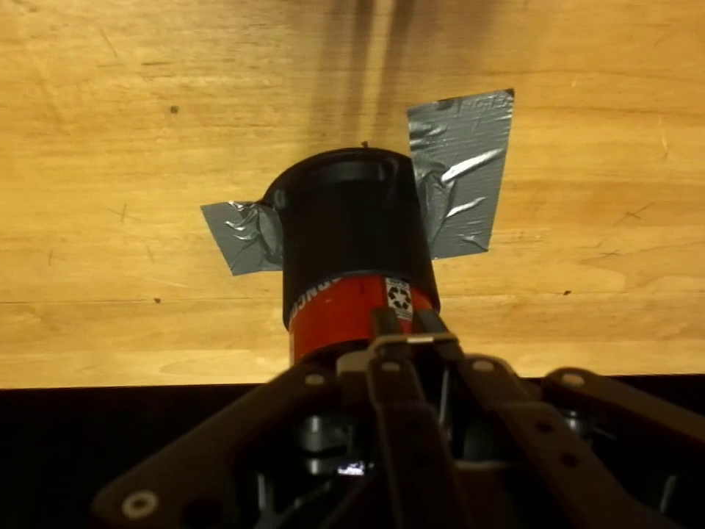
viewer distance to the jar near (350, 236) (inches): 10.3
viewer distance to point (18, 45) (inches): 8.4
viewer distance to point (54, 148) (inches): 10.2
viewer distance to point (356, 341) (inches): 9.2
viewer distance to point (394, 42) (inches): 9.1
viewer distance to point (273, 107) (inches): 9.9
